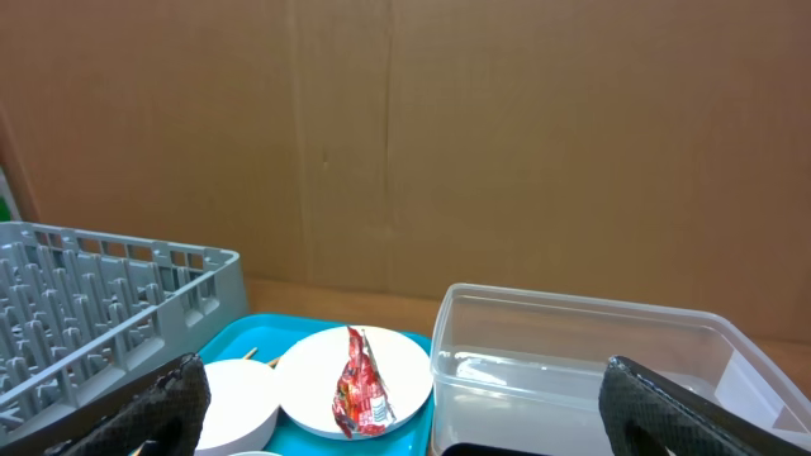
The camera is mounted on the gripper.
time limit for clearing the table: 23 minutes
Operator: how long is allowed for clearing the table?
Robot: you get 23 minutes to clear the table.
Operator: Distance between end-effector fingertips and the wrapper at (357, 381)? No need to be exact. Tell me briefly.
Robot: About 375 millimeters.
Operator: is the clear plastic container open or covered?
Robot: open, no lid on
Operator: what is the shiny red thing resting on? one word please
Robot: plate
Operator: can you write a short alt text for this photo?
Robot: a robot gripper's view of a table with a grey dish rack, a blue tray of white dishes and a clear plastic bin.
